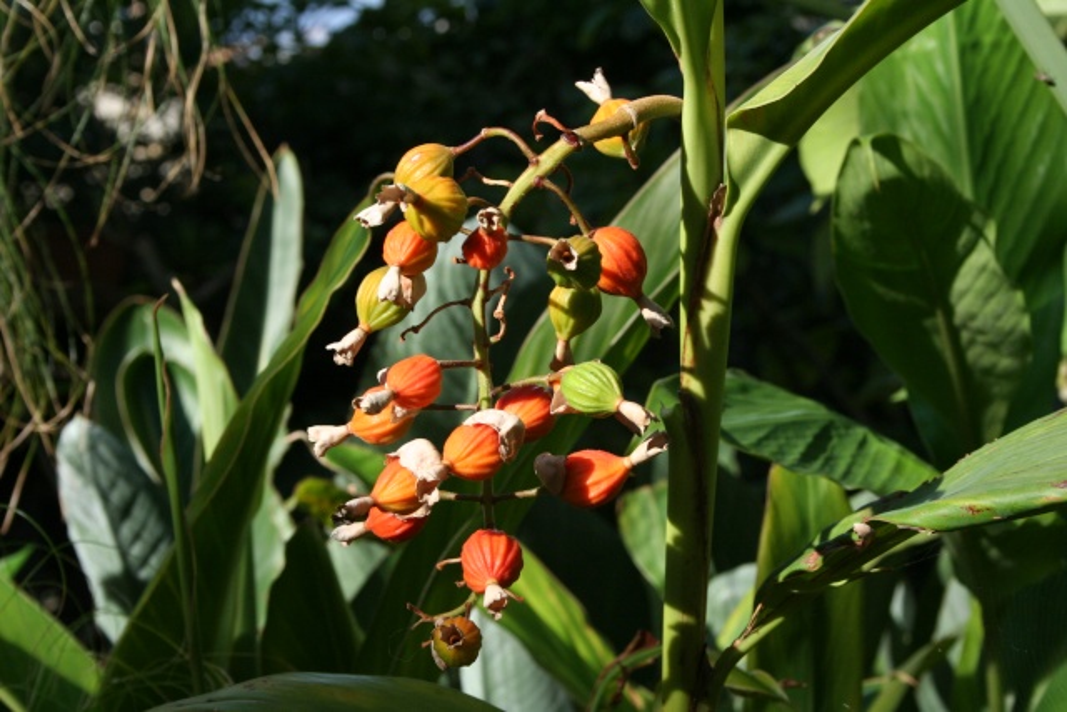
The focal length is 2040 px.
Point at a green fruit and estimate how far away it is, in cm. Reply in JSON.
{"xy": [592, 389], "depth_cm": 64.2}
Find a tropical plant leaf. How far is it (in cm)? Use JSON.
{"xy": [927, 289], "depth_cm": 97.7}
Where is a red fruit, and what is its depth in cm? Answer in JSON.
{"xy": [621, 262], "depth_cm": 66.5}
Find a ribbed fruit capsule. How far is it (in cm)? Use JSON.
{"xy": [592, 472], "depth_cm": 66.9}
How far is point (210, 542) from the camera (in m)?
0.934
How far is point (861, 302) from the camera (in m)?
0.987
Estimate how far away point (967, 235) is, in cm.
96.4
